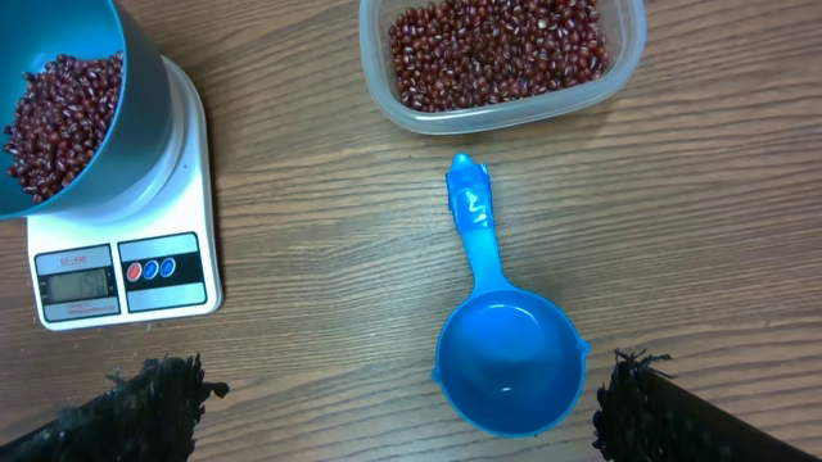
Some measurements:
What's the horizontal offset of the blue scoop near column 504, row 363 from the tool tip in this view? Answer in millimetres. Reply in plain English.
The off-center distance of the blue scoop near column 504, row 363 from the gripper centerline is 64 millimetres right.
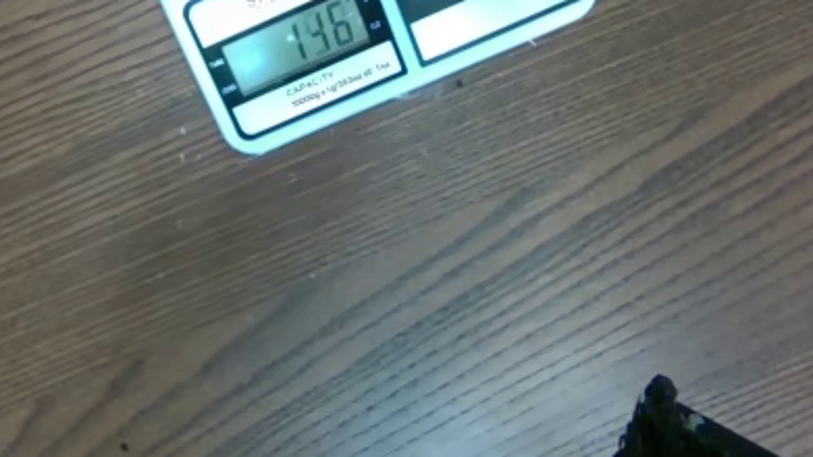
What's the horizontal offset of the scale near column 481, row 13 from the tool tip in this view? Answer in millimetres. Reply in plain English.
The off-center distance of the scale near column 481, row 13 from the gripper centerline is 62 millimetres right.
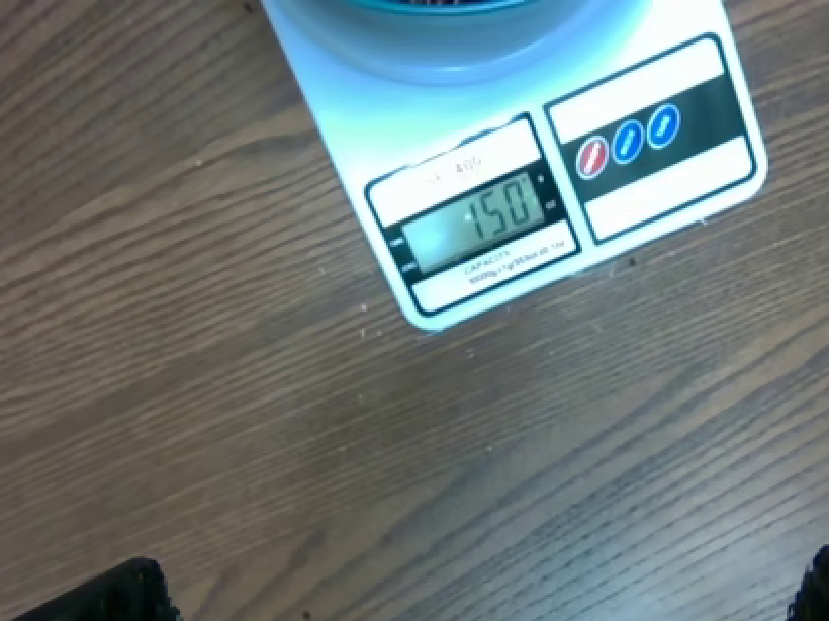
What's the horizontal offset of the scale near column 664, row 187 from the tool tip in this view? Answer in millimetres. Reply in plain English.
The off-center distance of the scale near column 664, row 187 from the gripper centerline is 66 millimetres right.
